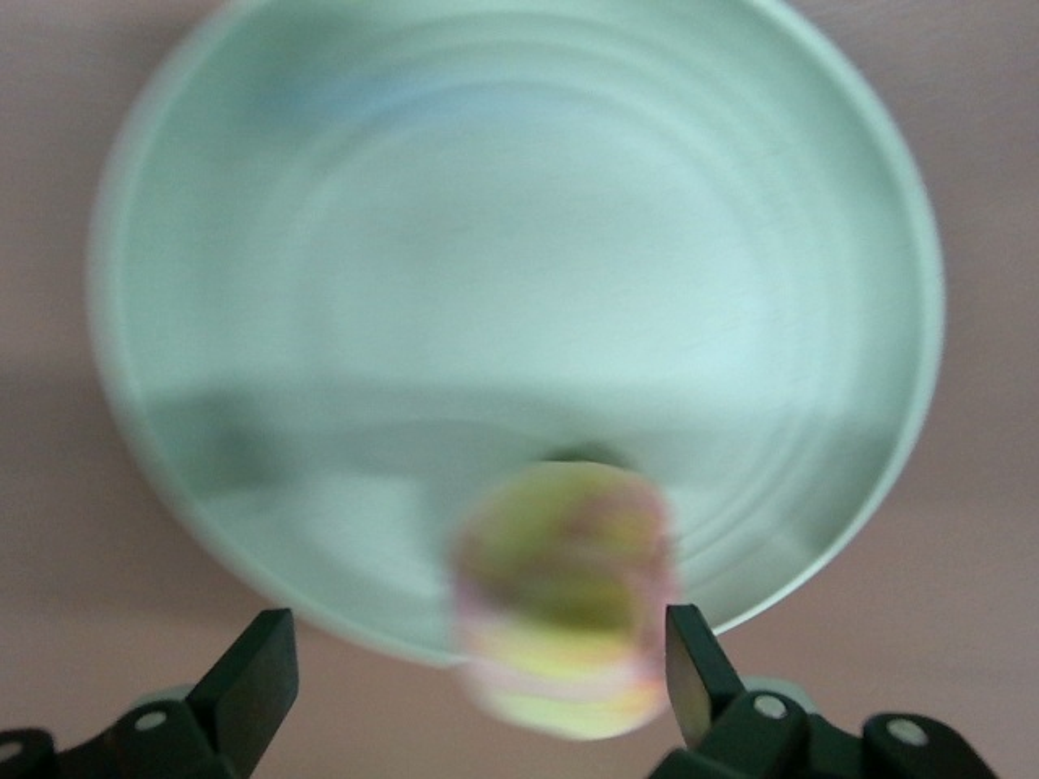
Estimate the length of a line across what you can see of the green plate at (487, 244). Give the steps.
Actual span ≈ 24.4 cm
Opposite edges: (93, 331), (942, 331)
Span in pixels = 942 - 93 = 849 px
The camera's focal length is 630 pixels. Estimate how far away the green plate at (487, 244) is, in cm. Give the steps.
Distance from the camera = focal length × actual span / span in pixels = 630 × 24.4 / 849 = 18.1 cm
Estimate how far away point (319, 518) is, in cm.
21.5
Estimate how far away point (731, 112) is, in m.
0.144
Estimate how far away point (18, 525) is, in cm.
24.0
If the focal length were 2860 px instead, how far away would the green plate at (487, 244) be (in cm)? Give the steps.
Distance from the camera = focal length × actual span / span in pixels = 2860 × 24.4 / 849 = 82.2 cm
